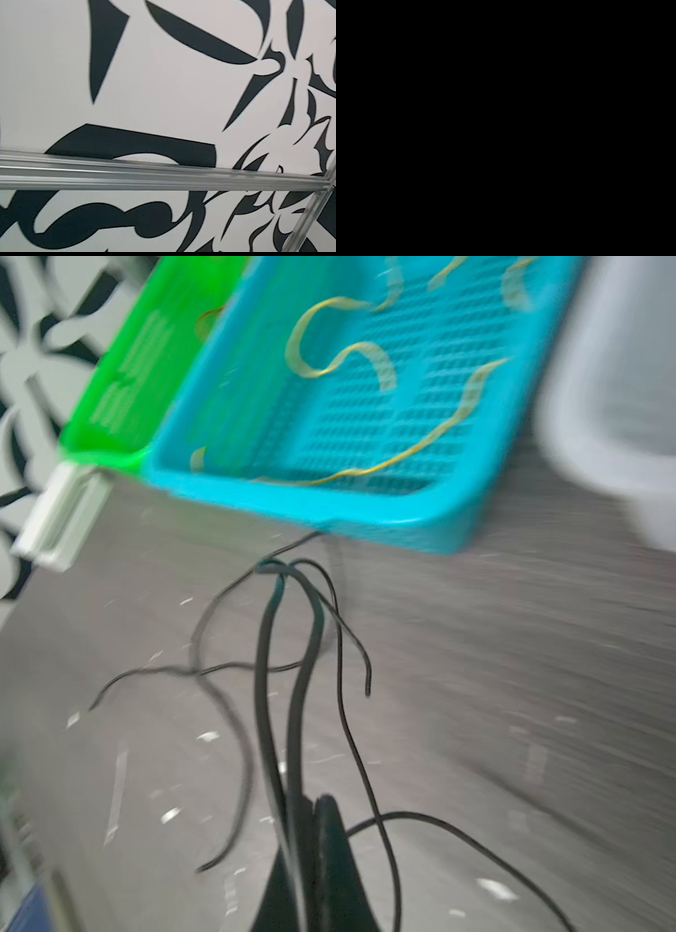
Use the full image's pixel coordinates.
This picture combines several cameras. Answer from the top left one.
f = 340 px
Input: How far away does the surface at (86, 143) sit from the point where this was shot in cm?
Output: 52.1
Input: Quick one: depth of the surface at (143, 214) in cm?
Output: 64.6
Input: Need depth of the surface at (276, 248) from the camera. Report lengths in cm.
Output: 98.7
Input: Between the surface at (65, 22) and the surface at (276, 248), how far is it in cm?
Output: 82.5
